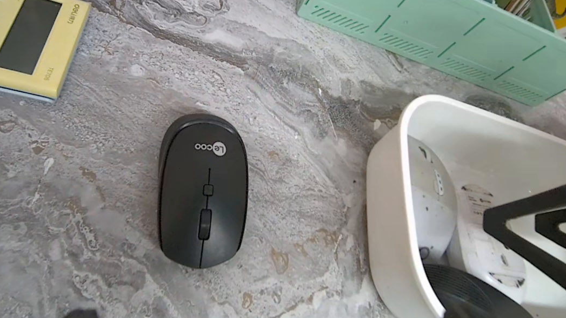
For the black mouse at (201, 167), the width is 5 cm.
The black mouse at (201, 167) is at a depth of 23 cm.
